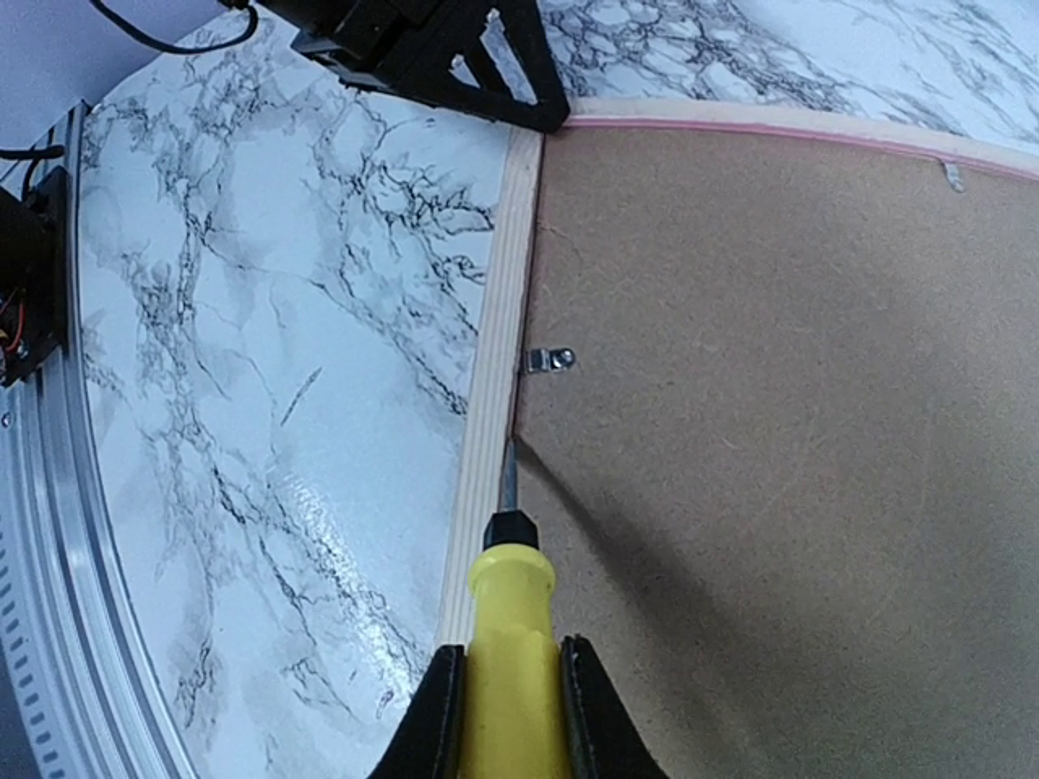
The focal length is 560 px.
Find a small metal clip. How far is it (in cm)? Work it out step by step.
Pixel: (552, 359)
Opposite edges: (525, 360), (575, 360)
Size in pixels = 575 - 525 = 50 px
Actual size: about 1.7 cm
Distance = focal length * actual size / size in pixels = 560 * 1.7 / 50 = 19.0 cm
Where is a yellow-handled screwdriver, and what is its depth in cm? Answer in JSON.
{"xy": [517, 625], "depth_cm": 9.1}
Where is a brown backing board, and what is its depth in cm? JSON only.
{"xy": [781, 406], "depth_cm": 17.1}
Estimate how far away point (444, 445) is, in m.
0.198
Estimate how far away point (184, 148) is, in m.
0.305
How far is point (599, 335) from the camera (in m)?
0.192
